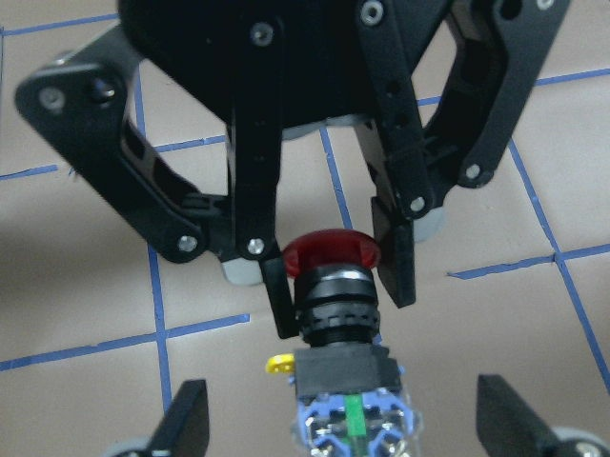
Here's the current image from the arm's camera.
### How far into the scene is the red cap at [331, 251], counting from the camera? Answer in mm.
Roughly 169 mm.

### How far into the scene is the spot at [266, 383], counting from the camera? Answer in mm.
Roughly 480 mm.

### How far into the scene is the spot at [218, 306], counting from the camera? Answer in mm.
Roughly 509 mm.

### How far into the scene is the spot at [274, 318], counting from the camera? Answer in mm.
Roughly 170 mm.

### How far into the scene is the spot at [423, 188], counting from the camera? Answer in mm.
Roughly 151 mm.

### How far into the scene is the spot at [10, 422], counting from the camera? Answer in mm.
Roughly 466 mm.

